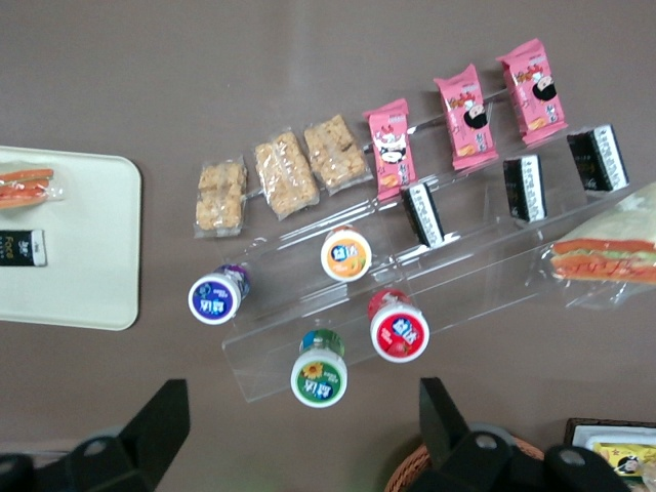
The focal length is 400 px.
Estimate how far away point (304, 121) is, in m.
0.573
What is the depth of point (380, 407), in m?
0.631
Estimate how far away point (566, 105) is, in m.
0.564
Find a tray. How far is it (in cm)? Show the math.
Pixel: (87, 286)
Edges: (67, 325), (70, 153)
Apparent span = √((70 − 67)² + (325 − 153)²) = 172 px
Real span ≈ 26.6 cm
Depth = focal length × real span / apparent span = 400 × 26.6 / 172 = 61.9 cm
